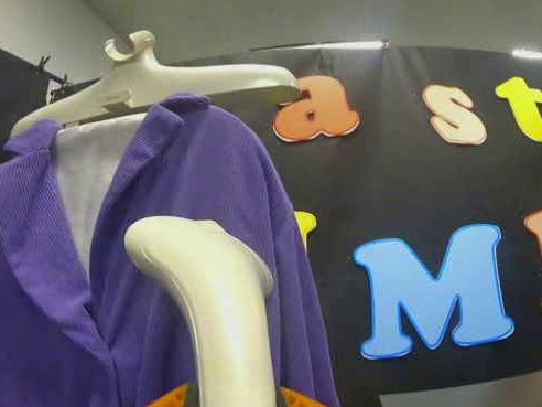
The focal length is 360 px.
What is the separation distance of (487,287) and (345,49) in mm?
879

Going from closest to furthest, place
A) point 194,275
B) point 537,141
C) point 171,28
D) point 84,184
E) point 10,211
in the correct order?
1. point 194,275
2. point 10,211
3. point 84,184
4. point 537,141
5. point 171,28

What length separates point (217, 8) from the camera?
240.8 cm

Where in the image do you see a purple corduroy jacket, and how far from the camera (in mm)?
(136, 285), 266 mm

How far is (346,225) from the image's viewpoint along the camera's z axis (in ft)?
2.688

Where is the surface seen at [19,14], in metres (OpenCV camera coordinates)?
(-1.360, -1.283, 1.397)

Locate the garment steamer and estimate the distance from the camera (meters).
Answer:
(224, 351), 0.123 meters

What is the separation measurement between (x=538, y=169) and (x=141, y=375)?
3.295 ft

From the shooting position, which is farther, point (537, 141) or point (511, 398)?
point (537, 141)

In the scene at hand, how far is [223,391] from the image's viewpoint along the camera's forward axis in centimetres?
11.1

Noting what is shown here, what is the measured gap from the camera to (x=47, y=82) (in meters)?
1.101

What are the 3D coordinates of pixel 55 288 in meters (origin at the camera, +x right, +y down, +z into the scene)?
(-0.180, 0.079, 0.257)

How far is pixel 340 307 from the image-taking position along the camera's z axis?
74.9 centimetres

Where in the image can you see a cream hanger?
[169,86]

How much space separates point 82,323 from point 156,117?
0.210m

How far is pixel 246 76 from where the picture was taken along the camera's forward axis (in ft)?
1.219

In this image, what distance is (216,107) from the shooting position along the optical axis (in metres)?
0.341

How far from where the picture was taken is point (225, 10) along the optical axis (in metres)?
2.440

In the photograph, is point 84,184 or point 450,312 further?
point 450,312

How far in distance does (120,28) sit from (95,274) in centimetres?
303.1
